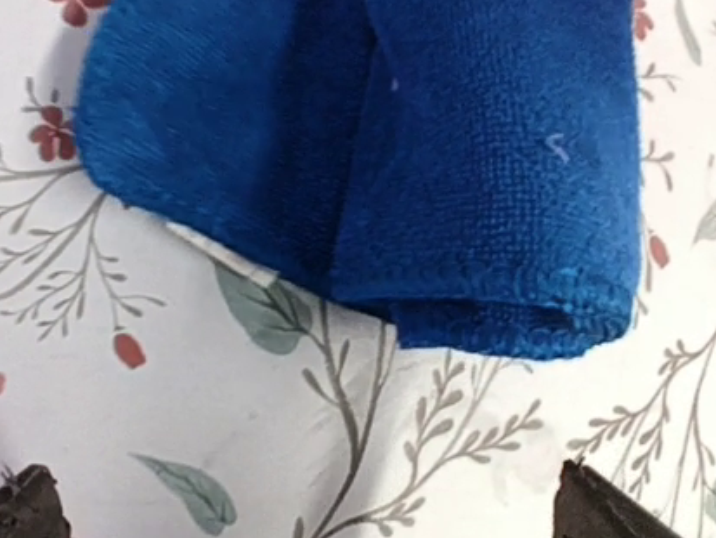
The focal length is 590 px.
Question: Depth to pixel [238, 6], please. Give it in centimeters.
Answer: 12.7

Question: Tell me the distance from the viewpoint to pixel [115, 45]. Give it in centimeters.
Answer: 11.3

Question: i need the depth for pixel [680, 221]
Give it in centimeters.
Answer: 16.9

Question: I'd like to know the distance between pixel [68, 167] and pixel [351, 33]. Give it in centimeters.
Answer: 7.4

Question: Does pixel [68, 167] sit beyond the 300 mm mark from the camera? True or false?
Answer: false

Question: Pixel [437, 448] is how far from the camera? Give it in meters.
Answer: 0.139

